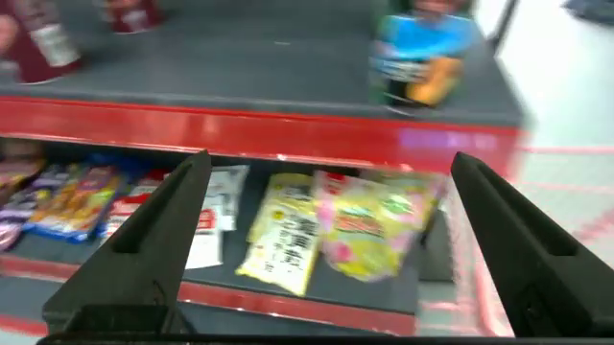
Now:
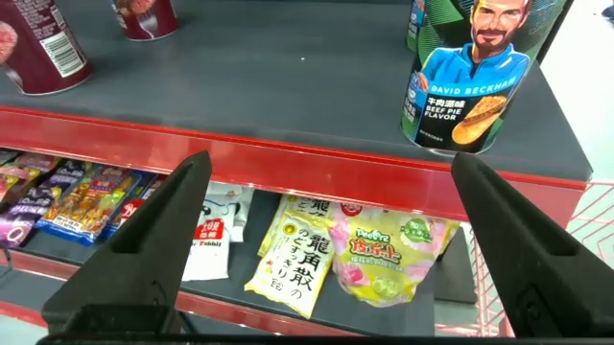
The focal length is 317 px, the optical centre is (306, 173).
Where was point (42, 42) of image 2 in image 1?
[38, 33]
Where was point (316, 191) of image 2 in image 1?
[302, 154]
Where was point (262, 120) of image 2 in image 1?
[249, 94]
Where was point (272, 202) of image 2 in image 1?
[259, 190]
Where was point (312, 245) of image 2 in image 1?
[300, 229]
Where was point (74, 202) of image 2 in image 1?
[61, 203]
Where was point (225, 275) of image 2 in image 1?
[218, 262]
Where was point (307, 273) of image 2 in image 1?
[297, 254]
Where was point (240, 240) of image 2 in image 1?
[231, 228]
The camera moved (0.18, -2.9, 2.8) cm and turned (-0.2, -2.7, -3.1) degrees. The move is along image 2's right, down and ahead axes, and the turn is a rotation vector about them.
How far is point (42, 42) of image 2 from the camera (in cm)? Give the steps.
Same point in image 1: (38, 33)
Lens distortion: small
With the camera's turn undone = (38, 33) rotated by (0.2, 2.7, 3.1) degrees = (70, 23)
Disparity in x = 70 - 42 = 28 px
Pixels from centre = 70 - 306 = -236 px
Depth = (focal length · move right - pixels from centre · move ahead) / disparity = (317 · 0.18 - (-236) · 2.8) / 28 = (57.06 - (-660.8)) / 28 = 717.86 / 28 = 25.6 cm
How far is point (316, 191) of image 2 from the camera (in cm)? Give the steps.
Same point in image 1: (302, 154)
Lens distortion: small
With the camera's turn undone = (302, 154) rotated by (0.2, 2.7, 3.1) degrees = (318, 153)
Disparity in y = 153 - 191 = -38 px
Pixels from centre = 153 - 173 = -20 px
Depth = (focal length · move down - pixels from centre · move ahead) / disparity = (317 · (-2.9) - (-20) · 2.8) / (-38) = (-919.3 - (-56)) / (-38) = -863.3 / (-38) = 22.7 cm
